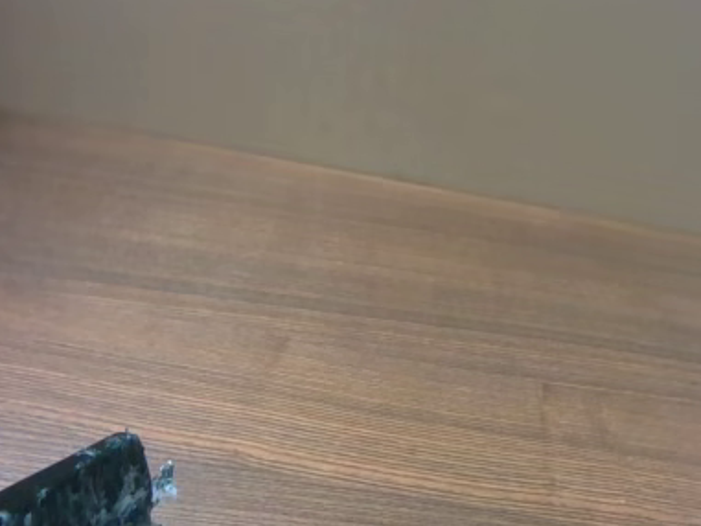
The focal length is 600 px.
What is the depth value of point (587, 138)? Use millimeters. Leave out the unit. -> 566
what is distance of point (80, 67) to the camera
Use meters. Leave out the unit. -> 0.633
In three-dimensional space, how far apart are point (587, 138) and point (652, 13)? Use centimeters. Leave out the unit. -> 12.6
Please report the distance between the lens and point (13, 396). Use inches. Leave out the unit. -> 13.0
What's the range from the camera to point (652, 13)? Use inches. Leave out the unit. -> 19.6
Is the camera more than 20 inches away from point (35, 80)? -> Yes
